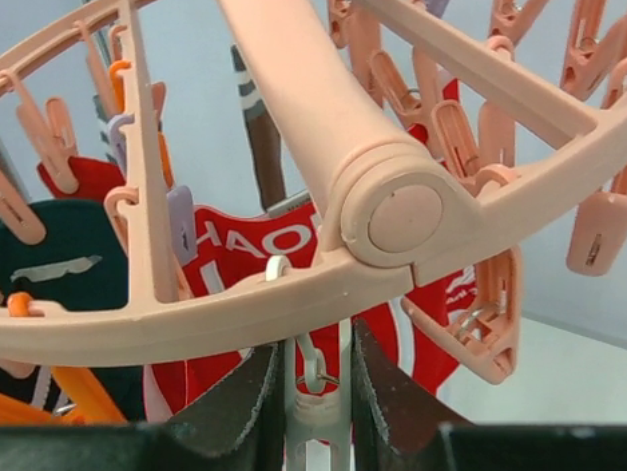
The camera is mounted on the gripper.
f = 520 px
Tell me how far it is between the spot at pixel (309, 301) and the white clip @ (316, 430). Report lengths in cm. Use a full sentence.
Taking depth into account, the spot at pixel (309, 301) and the white clip @ (316, 430) are 3.4 centimeters apart.
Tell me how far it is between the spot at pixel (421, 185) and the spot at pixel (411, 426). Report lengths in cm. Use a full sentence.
Taking depth into account, the spot at pixel (421, 185) and the spot at pixel (411, 426) are 4.7 centimeters apart.
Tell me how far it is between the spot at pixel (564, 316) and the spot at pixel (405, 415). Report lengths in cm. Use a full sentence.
Taking depth into account, the spot at pixel (564, 316) and the spot at pixel (405, 415) are 64.2 centimeters apart.
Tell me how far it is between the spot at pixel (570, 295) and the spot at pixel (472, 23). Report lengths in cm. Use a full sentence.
Taking depth into account, the spot at pixel (570, 295) and the spot at pixel (472, 23) are 33.9 centimeters apart.
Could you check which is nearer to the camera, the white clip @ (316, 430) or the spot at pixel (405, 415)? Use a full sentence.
Between the white clip @ (316, 430) and the spot at pixel (405, 415), the one closer to the camera is the spot at pixel (405, 415).
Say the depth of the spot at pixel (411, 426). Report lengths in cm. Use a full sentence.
From the viewpoint of this photo, the spot at pixel (411, 426) is 7.4 centimeters away.
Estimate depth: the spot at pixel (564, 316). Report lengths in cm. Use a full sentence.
Measured from the camera, the spot at pixel (564, 316) is 64.2 centimeters away.
